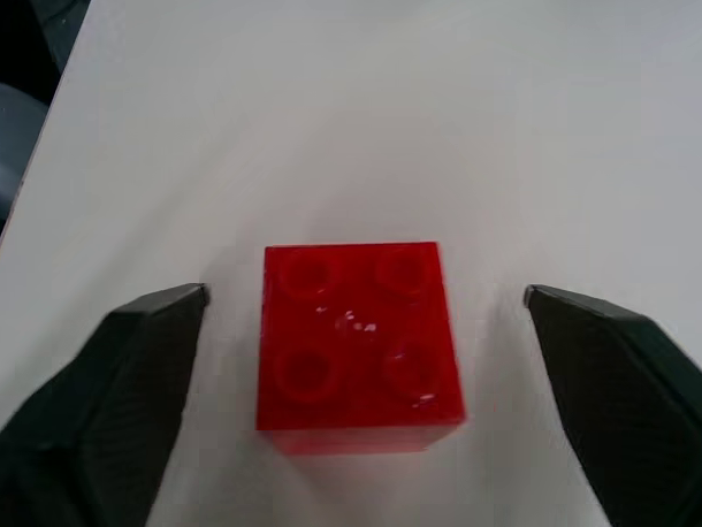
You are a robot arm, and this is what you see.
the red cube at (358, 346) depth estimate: 77 millimetres
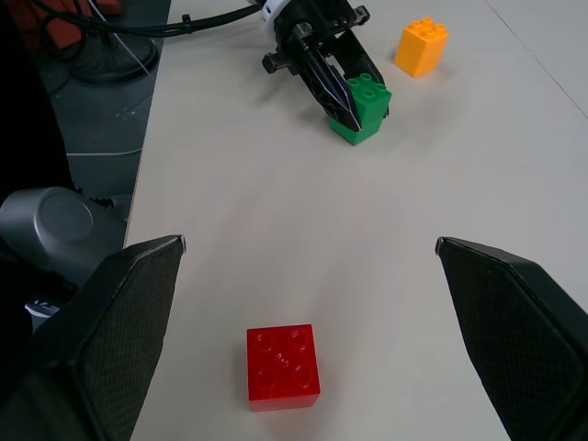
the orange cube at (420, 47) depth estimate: 314 millimetres
